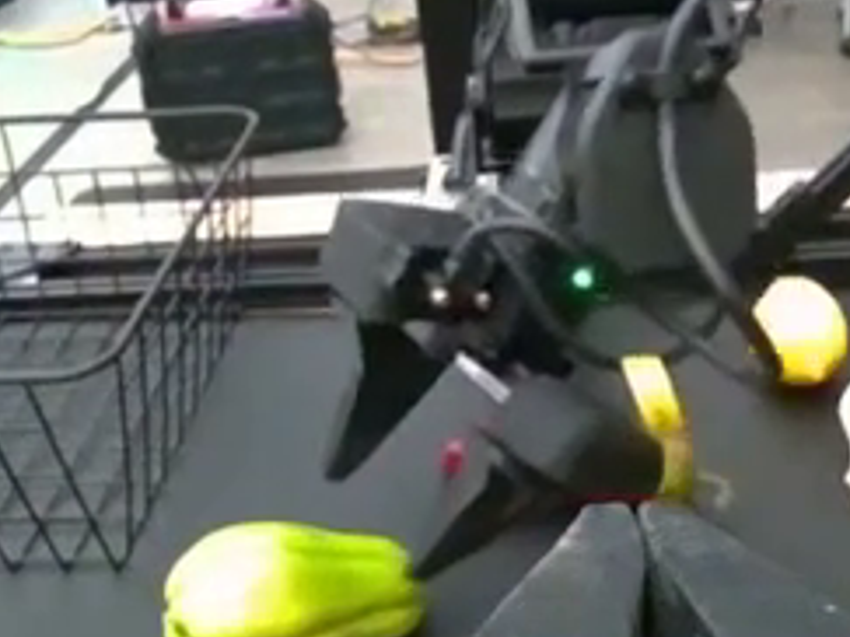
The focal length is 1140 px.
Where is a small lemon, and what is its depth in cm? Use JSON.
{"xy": [799, 316], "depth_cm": 60.7}
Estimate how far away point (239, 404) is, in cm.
63.4
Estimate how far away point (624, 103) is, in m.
0.36
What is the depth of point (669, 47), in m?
0.36
